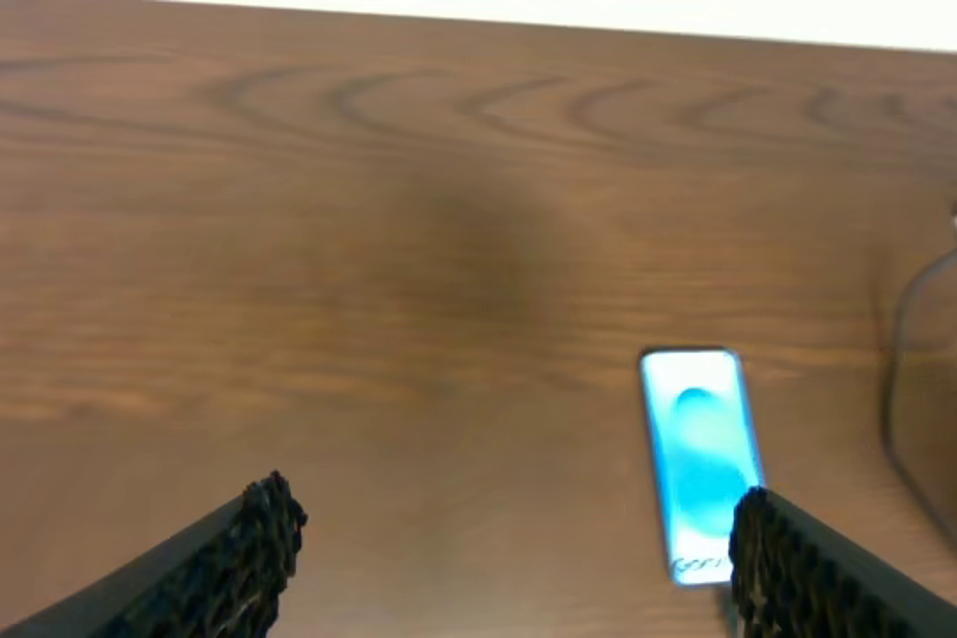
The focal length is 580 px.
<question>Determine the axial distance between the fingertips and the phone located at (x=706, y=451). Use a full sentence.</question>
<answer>Moving straight along its axis, the tool tip reaches the level of the phone located at (x=706, y=451) after 24.8 centimetres.</answer>
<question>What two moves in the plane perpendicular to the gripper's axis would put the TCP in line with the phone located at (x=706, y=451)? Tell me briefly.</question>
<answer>You'd move 13.3 centimetres right and 18.6 centimetres down.</answer>
